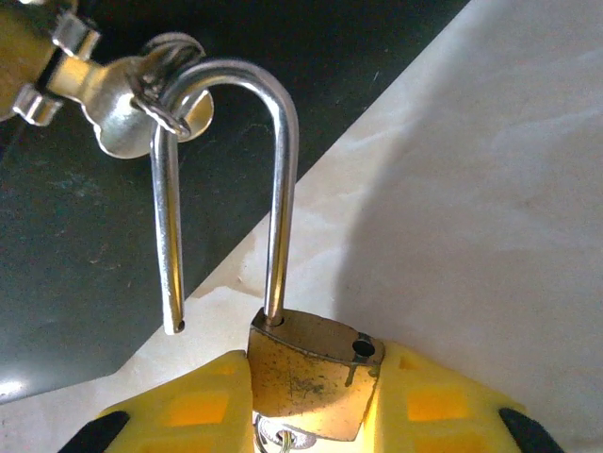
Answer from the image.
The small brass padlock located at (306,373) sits 0.014 m from the gripper's fingertips.
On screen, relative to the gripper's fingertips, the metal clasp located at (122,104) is higher.
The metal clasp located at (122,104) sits 0.072 m from the gripper's fingertips.
